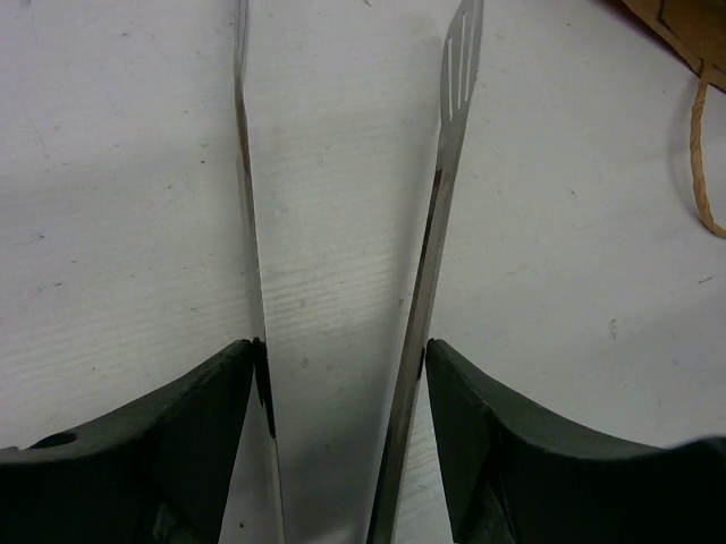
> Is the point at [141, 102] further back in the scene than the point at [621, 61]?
No
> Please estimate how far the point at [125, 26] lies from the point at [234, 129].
Around 5.8 centimeters.
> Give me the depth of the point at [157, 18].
Somewhere near 17.4 centimeters.
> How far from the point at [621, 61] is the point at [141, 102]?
That's roughly 23.3 centimeters.
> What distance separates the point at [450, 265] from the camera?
Approximately 18.5 centimeters.
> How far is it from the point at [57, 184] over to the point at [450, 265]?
Just about 15.0 centimeters.
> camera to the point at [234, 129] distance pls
Roughly 17.3 centimeters from the viewpoint.
